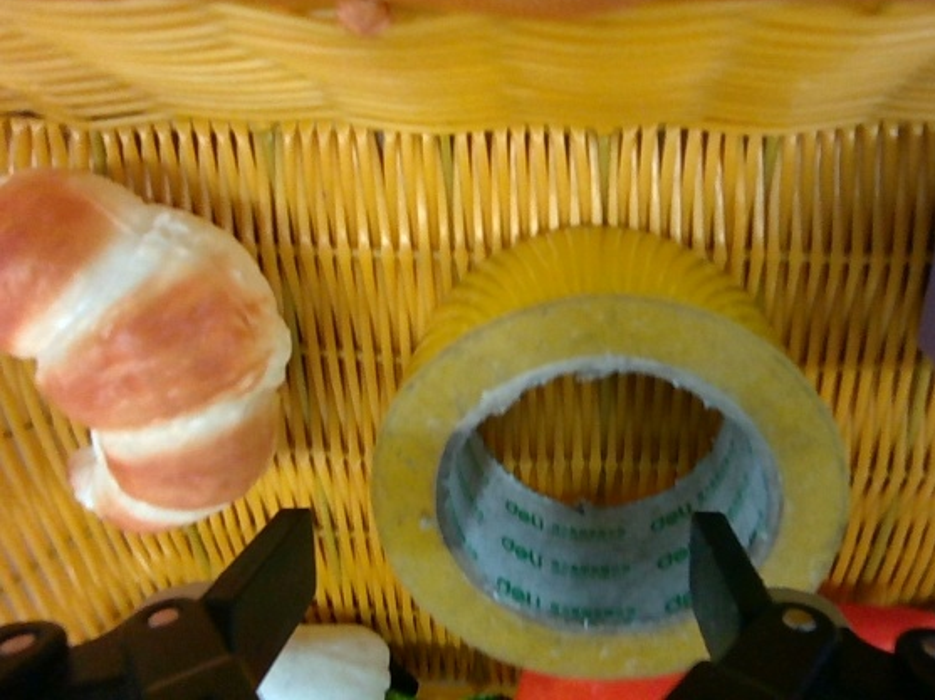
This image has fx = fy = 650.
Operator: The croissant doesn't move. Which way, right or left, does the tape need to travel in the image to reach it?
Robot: Left.
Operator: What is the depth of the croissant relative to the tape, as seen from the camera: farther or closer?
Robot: Closer.
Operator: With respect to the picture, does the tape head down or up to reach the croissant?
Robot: Up.
